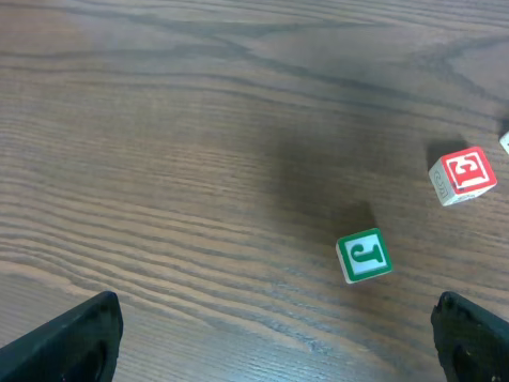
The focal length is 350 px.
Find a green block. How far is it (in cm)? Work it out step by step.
Location: (360, 247)
Opposite edges: (340, 262), (386, 248)
Size in pixels = √((386 − 340)² + (262 − 248)²) = 48 px
Physical size ≈ 3.2 cm
Depth = focal length × physical size / size in pixels = 350 × 3.2 / 48 = 23.3 cm
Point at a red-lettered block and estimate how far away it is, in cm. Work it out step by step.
Location: (460, 173)
Opposite edges: (452, 153), (471, 197)
Size in pixels = √((471 − 452)² + (197 − 153)²) = 48 px
Physical size ≈ 3.3 cm
Depth = focal length × physical size / size in pixels = 350 × 3.3 / 48 = 24.1 cm
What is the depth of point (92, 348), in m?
0.084
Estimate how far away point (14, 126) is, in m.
0.343
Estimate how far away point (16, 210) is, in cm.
31.4
